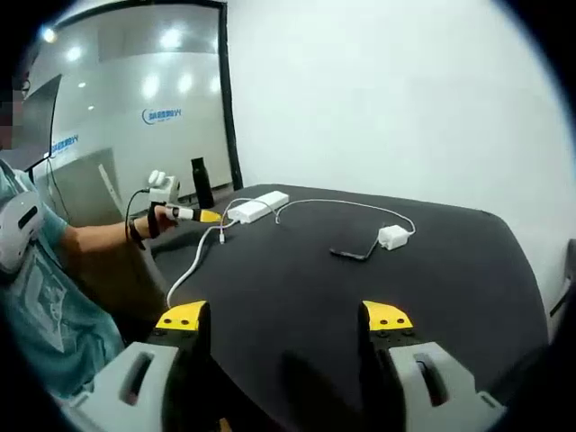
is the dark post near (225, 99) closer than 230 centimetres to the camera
Yes.
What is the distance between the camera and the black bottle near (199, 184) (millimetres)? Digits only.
695
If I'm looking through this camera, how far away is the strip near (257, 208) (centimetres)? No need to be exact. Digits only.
57
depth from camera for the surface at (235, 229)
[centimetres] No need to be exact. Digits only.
50
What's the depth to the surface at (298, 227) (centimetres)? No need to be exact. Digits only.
47
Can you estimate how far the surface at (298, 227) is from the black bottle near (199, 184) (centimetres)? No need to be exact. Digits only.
46
